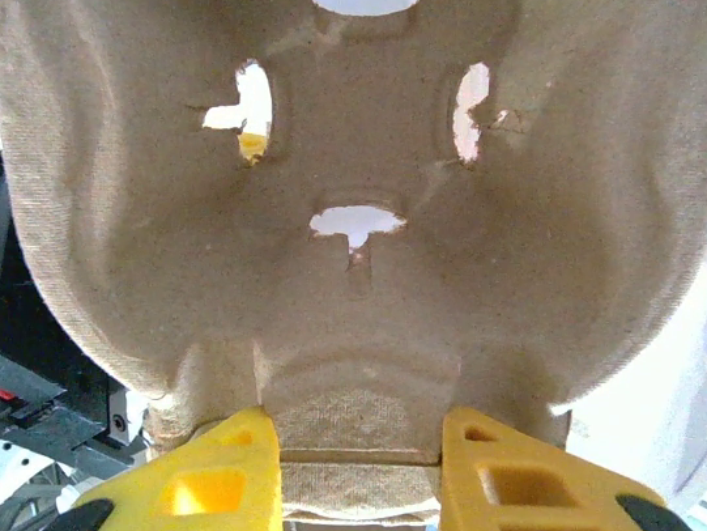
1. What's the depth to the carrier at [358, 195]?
The carrier at [358, 195] appears at a camera distance of 11.9 cm.
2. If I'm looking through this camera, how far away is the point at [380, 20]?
The point at [380, 20] sits 10.7 cm from the camera.
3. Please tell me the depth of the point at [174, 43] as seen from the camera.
From where the picture was taken, the point at [174, 43] is about 8.9 cm away.
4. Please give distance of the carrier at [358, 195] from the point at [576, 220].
The real-world distance between the carrier at [358, 195] and the point at [576, 220] is approximately 4.8 cm.
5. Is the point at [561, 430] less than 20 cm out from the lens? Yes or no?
Yes.
